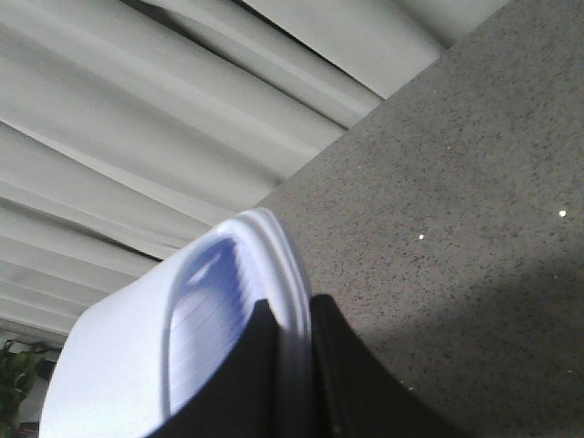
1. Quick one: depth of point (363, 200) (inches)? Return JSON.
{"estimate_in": 21.3}
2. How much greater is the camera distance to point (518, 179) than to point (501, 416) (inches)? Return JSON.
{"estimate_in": 2.6}
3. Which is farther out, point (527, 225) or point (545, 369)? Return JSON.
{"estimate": "point (527, 225)"}
